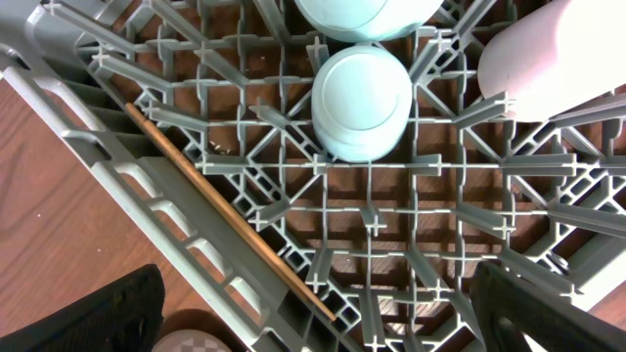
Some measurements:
- The white cup seen at (362, 99): left or right of the hand?
- right
- How far does the TCP still need to travel forward to reach the level of the white cup seen at (362, 99)? Report lengths in metres.
- 0.108 meters
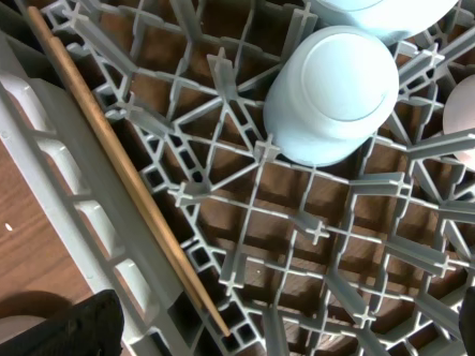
- The white cup seen at (332, 94): left or right of the hand?
- right
- How far does the TCP still need to travel forward to reach the level of the white cup seen at (332, 94)? Report lengths in metres.
- 0.102 meters
